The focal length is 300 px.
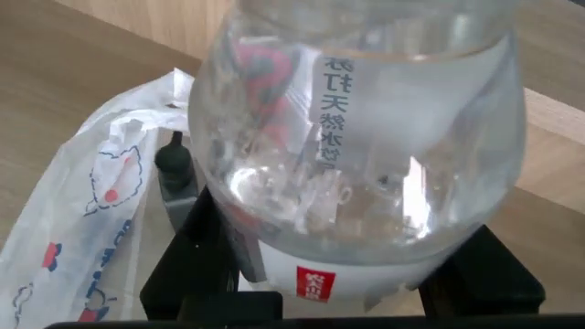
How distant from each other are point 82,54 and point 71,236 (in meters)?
0.295

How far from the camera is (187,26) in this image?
1.406 feet

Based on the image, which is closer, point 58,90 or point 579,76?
point 579,76

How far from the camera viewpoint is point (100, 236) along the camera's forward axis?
32.6cm

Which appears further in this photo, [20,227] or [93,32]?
[93,32]

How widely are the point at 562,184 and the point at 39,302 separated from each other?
667mm

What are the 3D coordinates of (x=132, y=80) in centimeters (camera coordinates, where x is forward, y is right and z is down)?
(44.4, -23.8, -12.4)

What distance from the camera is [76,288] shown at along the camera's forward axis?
0.996ft

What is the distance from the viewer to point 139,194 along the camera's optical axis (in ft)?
1.159

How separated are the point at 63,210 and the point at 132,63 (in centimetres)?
25.7

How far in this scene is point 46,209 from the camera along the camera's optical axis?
0.971 feet

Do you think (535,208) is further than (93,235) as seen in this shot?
Yes

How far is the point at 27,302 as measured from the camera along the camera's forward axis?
277 millimetres

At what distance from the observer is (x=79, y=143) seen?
1.021 feet

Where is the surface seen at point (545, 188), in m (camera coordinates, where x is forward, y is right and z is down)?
(0.451, 0.392, 0.039)

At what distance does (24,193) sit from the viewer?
1.110ft

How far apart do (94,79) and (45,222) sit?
0.233 meters

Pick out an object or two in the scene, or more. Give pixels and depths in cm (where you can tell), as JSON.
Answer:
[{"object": "bag", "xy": [91, 210], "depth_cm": 32.1}, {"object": "bottle", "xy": [366, 136]}]
